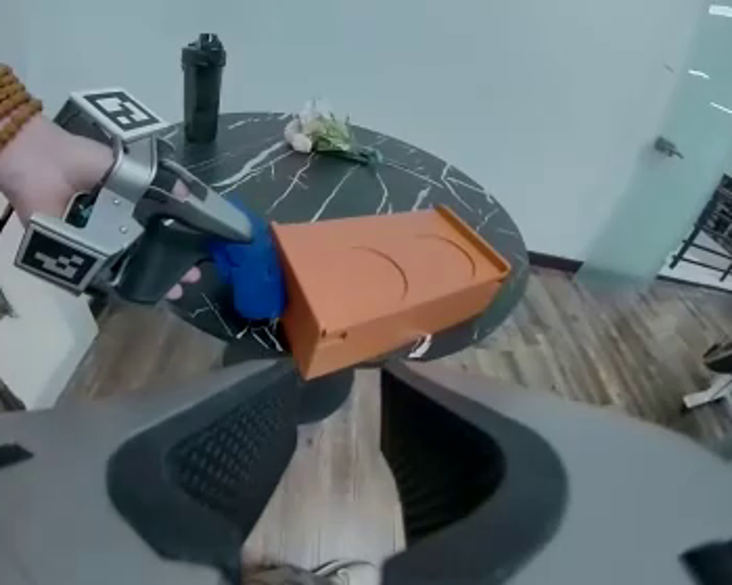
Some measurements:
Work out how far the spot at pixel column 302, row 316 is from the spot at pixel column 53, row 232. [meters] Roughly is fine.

0.20 m.

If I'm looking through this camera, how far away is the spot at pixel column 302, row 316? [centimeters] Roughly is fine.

27 cm.

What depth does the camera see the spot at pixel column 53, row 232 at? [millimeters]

139 mm.

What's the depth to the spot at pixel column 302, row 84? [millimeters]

1121 mm.

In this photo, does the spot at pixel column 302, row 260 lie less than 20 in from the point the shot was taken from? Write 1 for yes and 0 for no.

1

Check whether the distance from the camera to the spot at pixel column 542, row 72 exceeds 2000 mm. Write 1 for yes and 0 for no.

0

